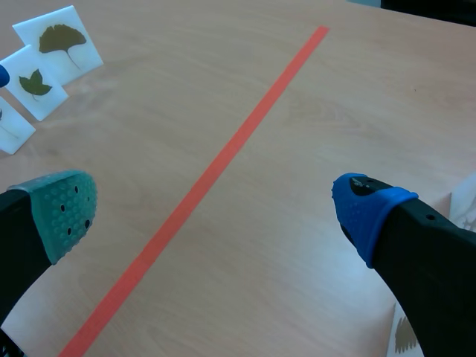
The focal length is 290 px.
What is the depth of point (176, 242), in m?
0.324
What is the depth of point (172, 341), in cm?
27.1
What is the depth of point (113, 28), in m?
0.581
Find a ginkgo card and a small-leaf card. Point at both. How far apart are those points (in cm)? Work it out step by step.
Ginkgo card: at (63, 37), depth ≈ 44.7 cm
Small-leaf card: at (34, 83), depth ≈ 42.9 cm
Difference across the image ≈ 8.4 cm
Depth difference = 44.7 - 42.9 = 1.8 cm
Total distance = √(difference across the image² + depth difference²) = √(8.4² + 1.8²) = 8.6 cm
